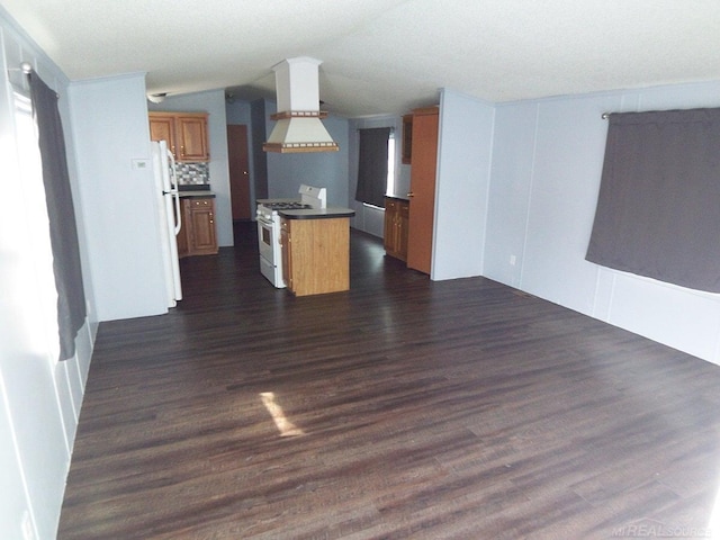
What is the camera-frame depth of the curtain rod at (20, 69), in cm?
217.6
